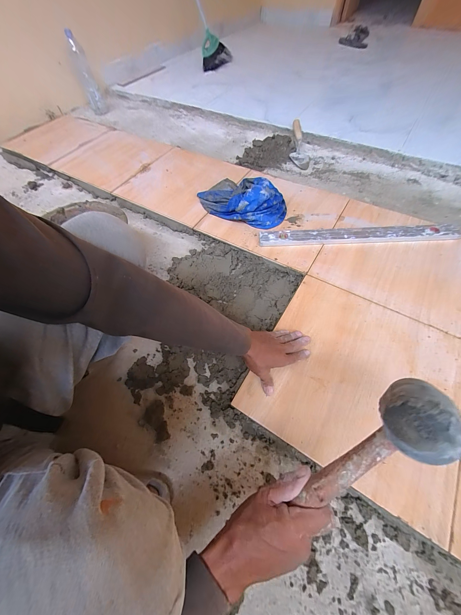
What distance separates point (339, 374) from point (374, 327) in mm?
153

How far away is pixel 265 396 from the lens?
47.3 cm

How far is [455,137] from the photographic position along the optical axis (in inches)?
40.32

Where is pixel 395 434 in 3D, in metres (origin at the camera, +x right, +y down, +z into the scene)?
(0.144, 0.111, 0.197)

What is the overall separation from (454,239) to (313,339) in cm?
56.0

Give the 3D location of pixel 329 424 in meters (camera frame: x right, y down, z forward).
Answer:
(0.193, 0.229, 0.442)

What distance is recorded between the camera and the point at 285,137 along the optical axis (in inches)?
41.55

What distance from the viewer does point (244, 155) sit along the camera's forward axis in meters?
1.03

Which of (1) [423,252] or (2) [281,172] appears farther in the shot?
(2) [281,172]

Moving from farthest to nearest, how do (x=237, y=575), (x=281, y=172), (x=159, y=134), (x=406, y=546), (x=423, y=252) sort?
(x=159, y=134), (x=281, y=172), (x=423, y=252), (x=406, y=546), (x=237, y=575)

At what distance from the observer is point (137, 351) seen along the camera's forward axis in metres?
0.57

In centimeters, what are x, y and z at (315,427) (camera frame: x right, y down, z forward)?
(16.5, 23.4, 44.0)

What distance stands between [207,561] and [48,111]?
210.1 cm

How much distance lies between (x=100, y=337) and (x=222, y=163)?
911 millimetres

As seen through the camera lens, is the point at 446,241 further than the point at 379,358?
Yes

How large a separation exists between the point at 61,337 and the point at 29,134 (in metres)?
1.55

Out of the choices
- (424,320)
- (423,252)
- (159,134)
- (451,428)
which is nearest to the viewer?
(451,428)

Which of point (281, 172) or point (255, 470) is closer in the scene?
point (255, 470)

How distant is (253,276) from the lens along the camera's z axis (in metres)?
0.67

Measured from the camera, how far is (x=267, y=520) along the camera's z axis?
0.848 ft

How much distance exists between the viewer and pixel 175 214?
0.80 metres

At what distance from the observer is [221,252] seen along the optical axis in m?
0.70

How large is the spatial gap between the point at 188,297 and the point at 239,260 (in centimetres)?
40.7
